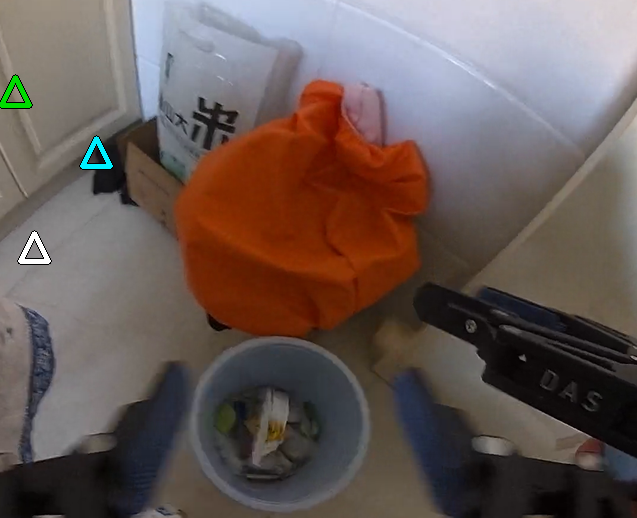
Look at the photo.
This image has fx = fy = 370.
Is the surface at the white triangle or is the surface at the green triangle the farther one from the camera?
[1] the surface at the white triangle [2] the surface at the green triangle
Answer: [1] the surface at the white triangle
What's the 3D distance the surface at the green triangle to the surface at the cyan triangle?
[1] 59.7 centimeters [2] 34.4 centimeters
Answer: [2] 34.4 centimeters
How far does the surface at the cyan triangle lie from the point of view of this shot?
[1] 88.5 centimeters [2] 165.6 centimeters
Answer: [1] 88.5 centimeters
